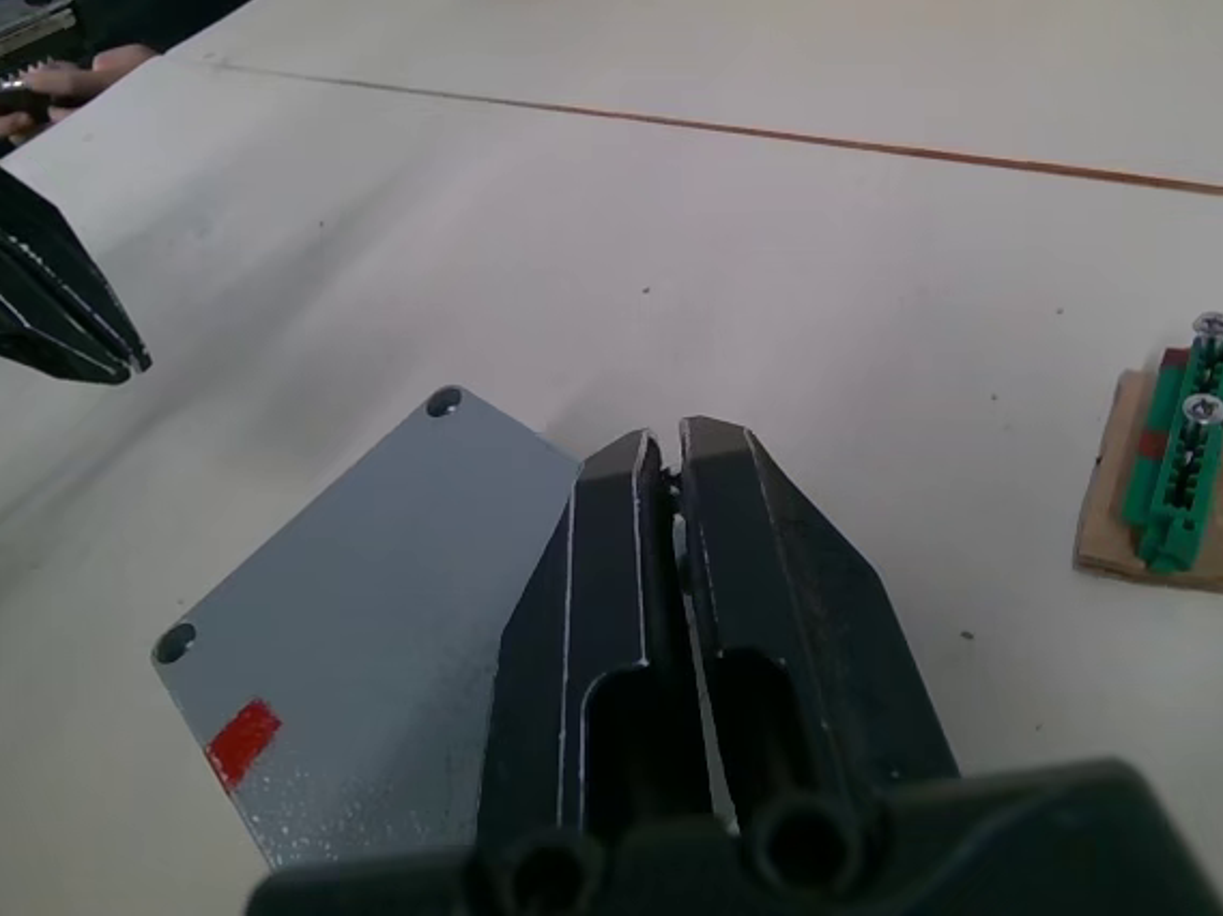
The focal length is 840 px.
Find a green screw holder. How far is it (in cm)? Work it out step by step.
Position in the image: (1170, 487)
Endpoints: (1143, 433), (1222, 450)
Apparent size = √((1222 − 1143)² + (450 − 433)²) = 81 px
Physical size ≈ 1.4 cm
Distance from the camera = focal length × physical size / apparent size = 840 × 1.4 / 81 = 14.5 cm
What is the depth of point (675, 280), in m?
0.237
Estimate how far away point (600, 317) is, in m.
0.233
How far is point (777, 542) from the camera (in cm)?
7.2
